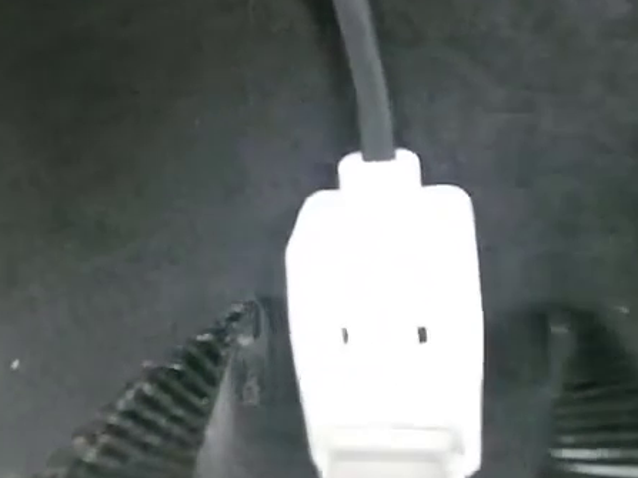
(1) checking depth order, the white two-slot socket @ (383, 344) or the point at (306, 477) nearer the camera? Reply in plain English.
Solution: The white two-slot socket @ (383, 344) is nearer.
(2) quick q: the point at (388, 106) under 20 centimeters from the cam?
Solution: Yes.
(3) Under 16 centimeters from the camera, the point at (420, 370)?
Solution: Yes.
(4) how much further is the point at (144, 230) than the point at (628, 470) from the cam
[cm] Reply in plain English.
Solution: It's 3.0 centimeters farther away.
